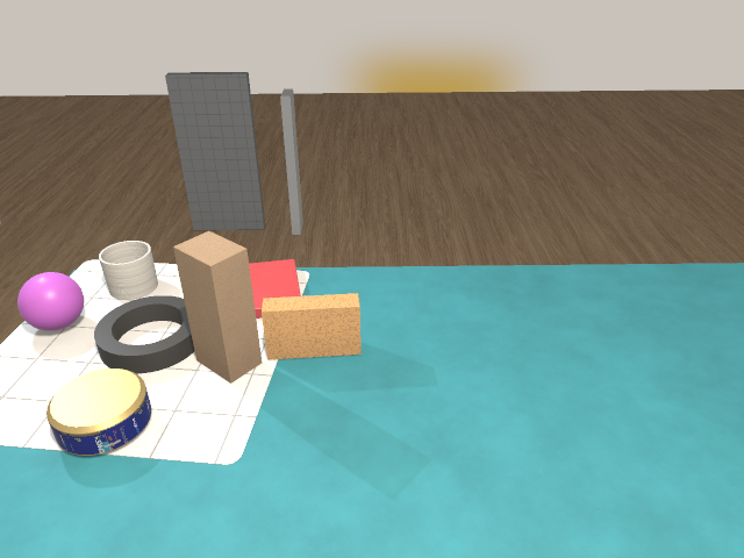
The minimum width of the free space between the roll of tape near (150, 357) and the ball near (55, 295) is 3.2 cm.
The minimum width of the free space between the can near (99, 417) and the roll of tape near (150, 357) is 2.8 cm.
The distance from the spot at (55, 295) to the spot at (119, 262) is 12.4 cm.
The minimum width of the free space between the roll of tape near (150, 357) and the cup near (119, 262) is 4.0 cm.
